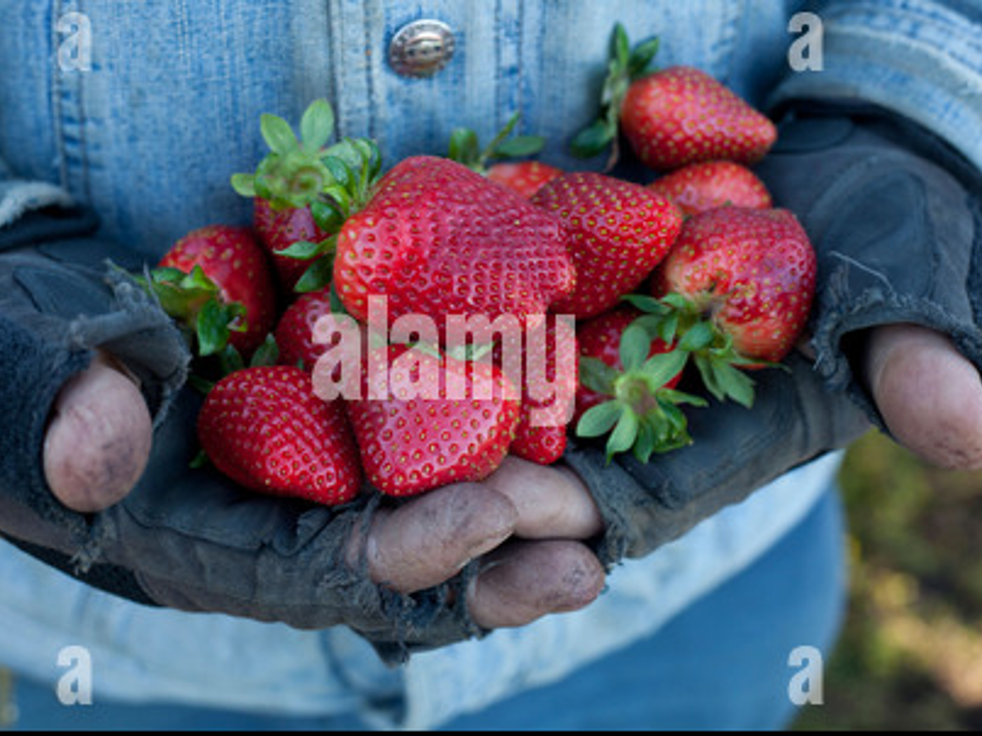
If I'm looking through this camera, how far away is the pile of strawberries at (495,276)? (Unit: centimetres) Estimated at 34.2 cm.
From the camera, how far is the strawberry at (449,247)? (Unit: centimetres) It's roughly 33.9 cm from the lens.
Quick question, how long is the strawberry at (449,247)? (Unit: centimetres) Estimated 4.9 cm.
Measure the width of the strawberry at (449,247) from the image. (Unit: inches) My estimate is 1.4 in.
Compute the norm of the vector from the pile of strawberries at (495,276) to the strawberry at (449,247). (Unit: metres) Roughly 0.012 m in a straight line.
